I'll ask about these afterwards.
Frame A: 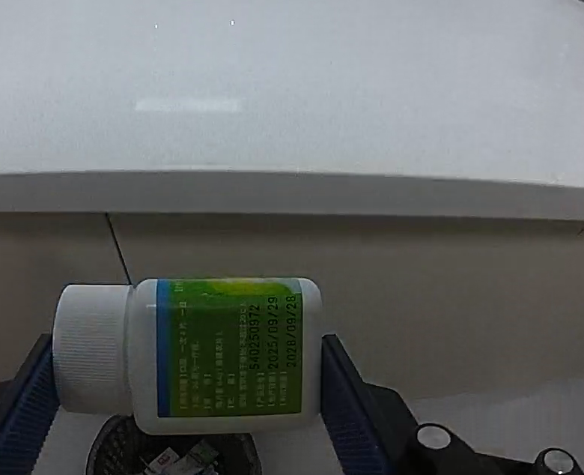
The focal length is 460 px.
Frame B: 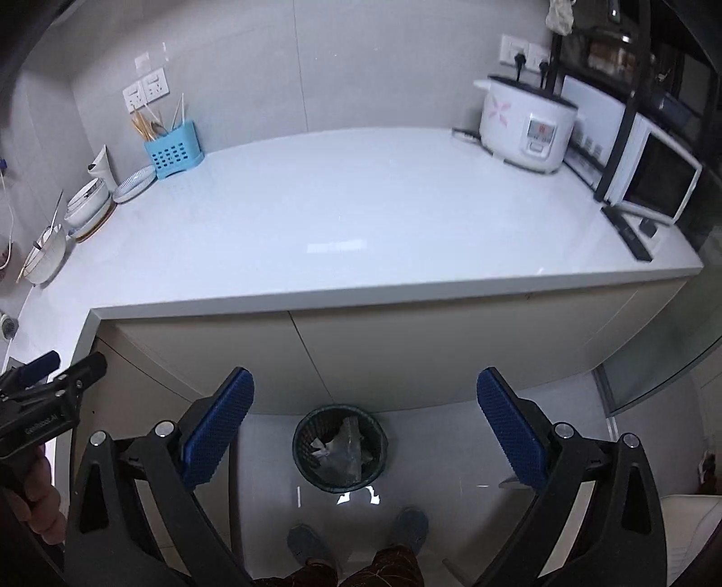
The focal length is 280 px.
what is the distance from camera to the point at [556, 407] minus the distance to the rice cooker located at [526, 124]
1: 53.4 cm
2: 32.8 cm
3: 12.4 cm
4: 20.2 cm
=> 1
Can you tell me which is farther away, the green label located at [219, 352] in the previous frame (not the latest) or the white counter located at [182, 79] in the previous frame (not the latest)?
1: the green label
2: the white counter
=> 2
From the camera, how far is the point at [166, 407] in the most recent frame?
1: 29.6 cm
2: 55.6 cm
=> 2
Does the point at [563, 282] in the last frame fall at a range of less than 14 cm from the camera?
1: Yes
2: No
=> 2
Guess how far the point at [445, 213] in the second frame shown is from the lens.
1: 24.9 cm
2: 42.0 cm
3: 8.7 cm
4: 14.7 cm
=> 2
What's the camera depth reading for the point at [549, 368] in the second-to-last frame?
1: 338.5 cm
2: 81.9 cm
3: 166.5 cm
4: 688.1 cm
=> 2
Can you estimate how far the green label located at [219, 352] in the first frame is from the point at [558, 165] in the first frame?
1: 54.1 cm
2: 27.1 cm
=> 2
